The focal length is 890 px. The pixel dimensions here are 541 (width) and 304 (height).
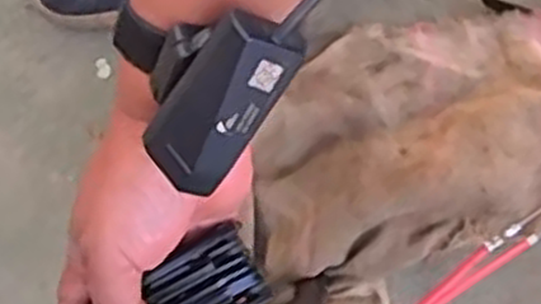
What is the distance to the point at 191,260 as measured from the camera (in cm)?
44.2

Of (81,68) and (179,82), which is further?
(81,68)

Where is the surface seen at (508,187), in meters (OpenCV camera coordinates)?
(0.160, 0.024, 0.608)

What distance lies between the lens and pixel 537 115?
624 millimetres

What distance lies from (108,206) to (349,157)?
254mm

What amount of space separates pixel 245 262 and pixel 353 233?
6.03 inches

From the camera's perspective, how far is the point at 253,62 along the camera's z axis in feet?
1.052

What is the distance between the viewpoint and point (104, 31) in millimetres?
658

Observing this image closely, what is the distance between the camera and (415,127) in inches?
24.95

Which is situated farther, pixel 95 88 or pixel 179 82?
pixel 95 88

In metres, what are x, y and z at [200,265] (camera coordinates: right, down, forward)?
(-0.035, 0.057, 0.443)

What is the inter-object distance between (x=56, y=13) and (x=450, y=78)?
0.950ft

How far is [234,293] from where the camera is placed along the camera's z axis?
1.454ft

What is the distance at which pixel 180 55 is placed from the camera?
33.7 cm

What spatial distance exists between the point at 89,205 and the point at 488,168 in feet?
1.022

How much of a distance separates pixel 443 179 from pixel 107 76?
0.251m

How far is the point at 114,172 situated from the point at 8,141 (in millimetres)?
282

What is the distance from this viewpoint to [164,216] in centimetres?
38.8

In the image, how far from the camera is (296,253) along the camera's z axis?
0.584 m

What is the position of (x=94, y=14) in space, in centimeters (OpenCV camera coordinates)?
(-12.8, -10.0, 64.6)
